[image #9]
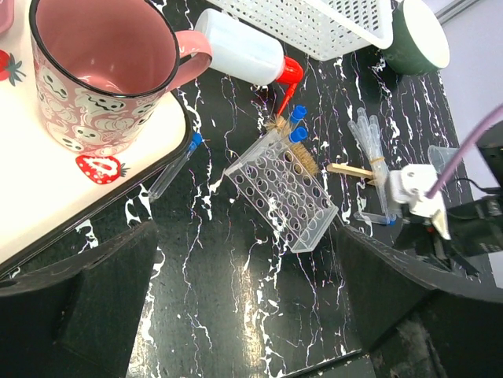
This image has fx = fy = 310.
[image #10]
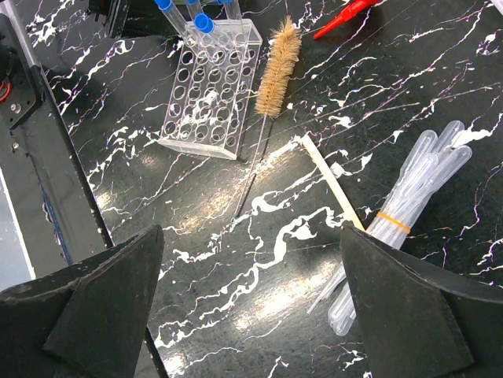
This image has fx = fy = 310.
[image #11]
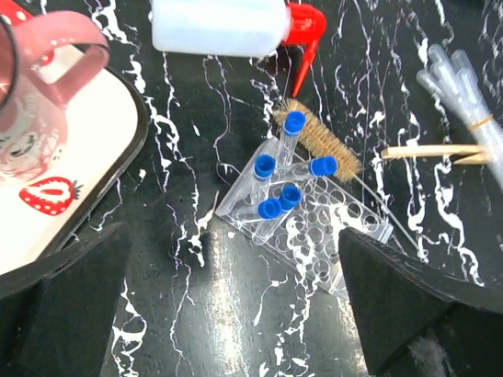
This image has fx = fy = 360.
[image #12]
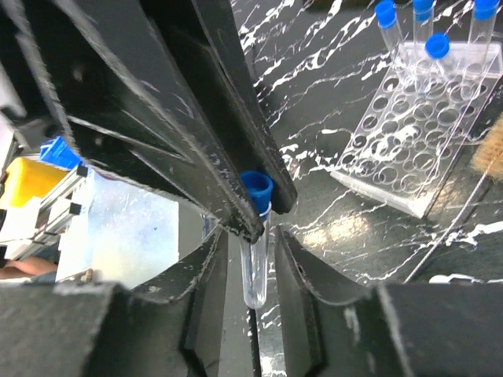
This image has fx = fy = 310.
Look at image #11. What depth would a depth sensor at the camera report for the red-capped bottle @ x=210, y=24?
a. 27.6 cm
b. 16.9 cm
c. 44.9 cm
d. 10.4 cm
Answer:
a.
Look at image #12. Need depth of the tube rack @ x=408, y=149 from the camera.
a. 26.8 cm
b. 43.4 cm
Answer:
a.
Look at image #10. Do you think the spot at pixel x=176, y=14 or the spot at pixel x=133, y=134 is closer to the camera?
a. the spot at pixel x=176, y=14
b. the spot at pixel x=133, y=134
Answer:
a.
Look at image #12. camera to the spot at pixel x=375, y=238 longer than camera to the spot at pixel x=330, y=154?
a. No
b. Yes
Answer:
a.
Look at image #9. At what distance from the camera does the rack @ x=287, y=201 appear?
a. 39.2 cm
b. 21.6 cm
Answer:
a.
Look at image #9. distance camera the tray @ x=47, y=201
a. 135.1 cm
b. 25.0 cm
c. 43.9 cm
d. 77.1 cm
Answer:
b.
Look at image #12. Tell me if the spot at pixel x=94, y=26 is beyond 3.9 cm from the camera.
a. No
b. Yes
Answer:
b.
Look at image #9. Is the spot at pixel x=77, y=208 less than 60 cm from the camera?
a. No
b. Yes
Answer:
b.
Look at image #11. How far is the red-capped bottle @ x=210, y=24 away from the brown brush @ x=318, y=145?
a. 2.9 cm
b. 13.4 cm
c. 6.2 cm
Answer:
b.
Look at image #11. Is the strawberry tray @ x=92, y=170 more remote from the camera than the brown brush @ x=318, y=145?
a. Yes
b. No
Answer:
b.
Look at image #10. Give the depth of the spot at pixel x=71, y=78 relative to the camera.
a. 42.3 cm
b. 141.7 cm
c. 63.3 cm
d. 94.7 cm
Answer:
a.
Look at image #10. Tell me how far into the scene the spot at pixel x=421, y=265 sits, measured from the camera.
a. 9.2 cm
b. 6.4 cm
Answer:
a.
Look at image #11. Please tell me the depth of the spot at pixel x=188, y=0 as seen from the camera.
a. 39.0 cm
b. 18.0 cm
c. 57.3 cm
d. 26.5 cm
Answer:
d.
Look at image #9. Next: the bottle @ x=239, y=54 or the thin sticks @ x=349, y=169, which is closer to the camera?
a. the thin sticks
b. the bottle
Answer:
b.
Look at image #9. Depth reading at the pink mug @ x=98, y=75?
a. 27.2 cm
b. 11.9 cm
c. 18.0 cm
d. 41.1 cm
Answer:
a.
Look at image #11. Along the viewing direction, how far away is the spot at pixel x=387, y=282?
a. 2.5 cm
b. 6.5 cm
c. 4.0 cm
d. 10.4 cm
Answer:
d.
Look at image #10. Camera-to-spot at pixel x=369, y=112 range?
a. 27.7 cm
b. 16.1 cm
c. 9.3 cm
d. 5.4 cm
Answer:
a.
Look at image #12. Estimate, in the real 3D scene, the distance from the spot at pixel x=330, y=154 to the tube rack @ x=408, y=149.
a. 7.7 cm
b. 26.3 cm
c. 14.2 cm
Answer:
a.
